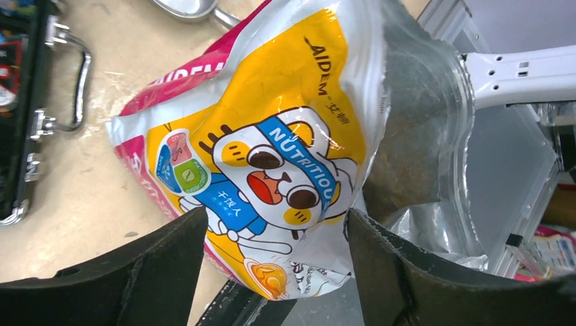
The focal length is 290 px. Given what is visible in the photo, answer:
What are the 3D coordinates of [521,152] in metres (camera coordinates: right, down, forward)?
(0.546, -0.031, 0.688)

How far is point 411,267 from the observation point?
0.077 metres

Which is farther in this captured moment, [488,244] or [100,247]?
[488,244]

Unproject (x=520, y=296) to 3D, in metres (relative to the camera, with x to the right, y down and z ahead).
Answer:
(0.033, 0.019, 0.042)

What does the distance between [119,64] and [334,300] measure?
458mm

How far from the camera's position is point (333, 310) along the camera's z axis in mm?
475

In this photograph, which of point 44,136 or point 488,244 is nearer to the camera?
point 44,136

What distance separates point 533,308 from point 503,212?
2.540 ft

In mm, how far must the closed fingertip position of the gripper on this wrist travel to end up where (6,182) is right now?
302

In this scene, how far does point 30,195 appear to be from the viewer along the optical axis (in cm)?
30.6

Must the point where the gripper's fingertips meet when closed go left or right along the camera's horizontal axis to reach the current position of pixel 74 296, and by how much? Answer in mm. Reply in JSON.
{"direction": "left", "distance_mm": 35}

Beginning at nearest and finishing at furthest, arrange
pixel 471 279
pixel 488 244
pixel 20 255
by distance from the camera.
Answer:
pixel 471 279 < pixel 20 255 < pixel 488 244

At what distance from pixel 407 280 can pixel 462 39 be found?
0.675m

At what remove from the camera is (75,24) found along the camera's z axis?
1.073ft

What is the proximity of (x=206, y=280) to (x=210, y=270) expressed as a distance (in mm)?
14

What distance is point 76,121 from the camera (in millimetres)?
326

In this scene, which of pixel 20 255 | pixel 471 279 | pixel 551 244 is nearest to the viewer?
pixel 471 279

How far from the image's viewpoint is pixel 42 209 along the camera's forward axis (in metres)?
0.319

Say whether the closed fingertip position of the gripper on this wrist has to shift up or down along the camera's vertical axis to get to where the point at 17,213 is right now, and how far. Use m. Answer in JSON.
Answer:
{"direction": "down", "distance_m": 0.023}

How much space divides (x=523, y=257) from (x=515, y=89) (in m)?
0.543

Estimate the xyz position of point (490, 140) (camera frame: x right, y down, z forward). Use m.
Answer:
(0.437, -0.056, 0.638)

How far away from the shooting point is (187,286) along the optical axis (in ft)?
0.390

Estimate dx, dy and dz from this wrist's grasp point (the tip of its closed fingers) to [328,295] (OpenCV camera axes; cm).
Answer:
(6.6, 18.5, 32.2)

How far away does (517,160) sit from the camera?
0.684 metres

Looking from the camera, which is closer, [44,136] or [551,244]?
[44,136]

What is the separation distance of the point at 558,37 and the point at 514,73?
0.347m

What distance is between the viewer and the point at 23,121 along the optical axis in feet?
0.923
